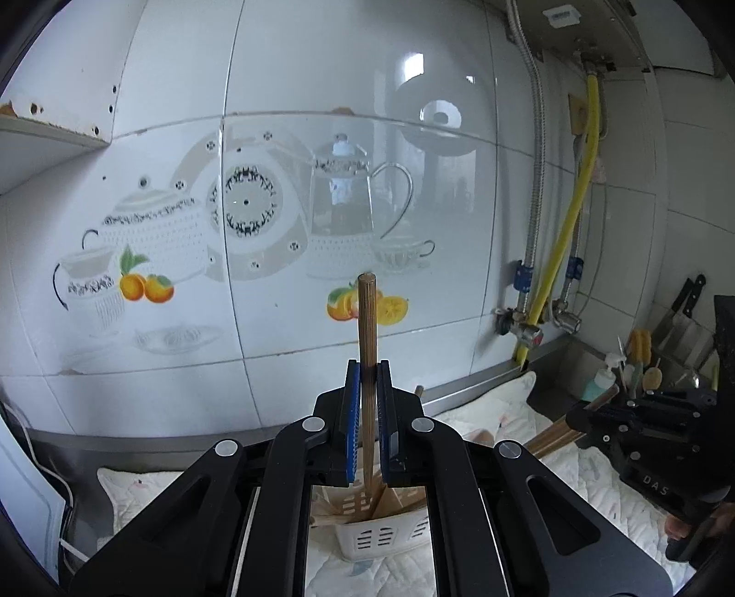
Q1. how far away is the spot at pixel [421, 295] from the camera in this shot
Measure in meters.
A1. The depth is 0.345 meters.

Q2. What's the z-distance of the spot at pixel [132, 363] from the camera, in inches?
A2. That's 9.0 inches.

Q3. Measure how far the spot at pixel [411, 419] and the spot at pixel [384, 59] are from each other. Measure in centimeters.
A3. That's roughly 32.9 centimeters.

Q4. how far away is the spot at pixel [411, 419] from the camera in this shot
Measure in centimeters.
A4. Roughly 8.4 centimeters from the viewpoint.

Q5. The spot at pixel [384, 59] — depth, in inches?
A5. The depth is 9.0 inches.

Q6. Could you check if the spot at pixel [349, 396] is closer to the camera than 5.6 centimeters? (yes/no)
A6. No

